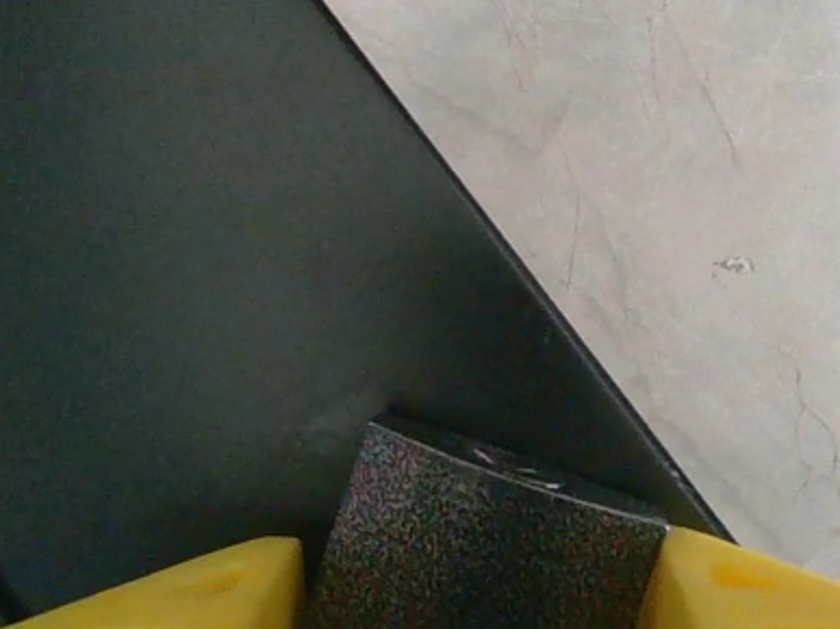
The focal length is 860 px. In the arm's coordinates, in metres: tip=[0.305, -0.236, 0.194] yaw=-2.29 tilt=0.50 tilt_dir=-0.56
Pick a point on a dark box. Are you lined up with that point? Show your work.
Dark box: pixel (109, 215)
Going straight down, the gripper lands at: (472, 583)
Error right in the picture ≈ -0.043 m
Error up in the picture ≈ 0.041 m
Picture right, in the arm's axes = (cos(yaw), sin(yaw)) = (cos(-2.29), sin(-2.29)) = (-0.659, -0.752)
Picture up, in the arm's axes = (-sin(yaw), cos(yaw)) = (0.752, -0.659)
Move = error right × picture right + error up × picture up = -0.043 × (-0.659, -0.752) + 0.041 × (0.752, -0.659) = (0.059, 0.005) m
Target = tip + move = (0.305, -0.236) + (0.059, 0.005) = (0.364, -0.231) m
Length of the move = √(0.059² + 0.005²) = 0.059 m
Lined up (within 0.02 m)? 0.059 ≥ 0.02, so no
